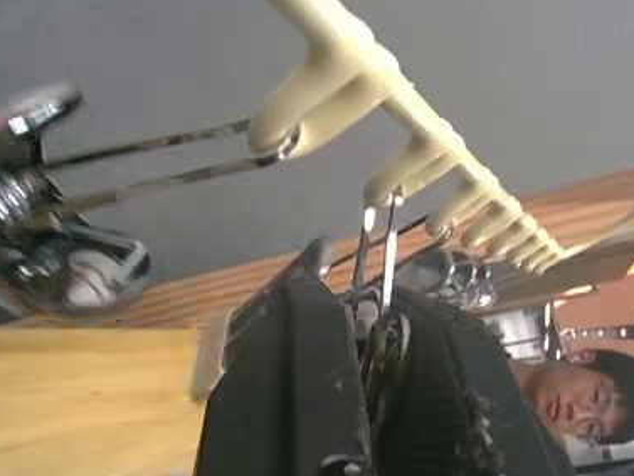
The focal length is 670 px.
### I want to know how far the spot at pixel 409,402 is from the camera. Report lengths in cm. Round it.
8 centimeters

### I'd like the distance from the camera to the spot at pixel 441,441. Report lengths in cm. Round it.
7 centimeters

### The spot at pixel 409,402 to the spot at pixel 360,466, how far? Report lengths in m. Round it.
0.02 meters

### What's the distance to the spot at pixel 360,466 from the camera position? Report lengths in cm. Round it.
6 centimeters

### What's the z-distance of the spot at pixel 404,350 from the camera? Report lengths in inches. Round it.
3 inches

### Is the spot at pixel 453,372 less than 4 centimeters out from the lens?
No

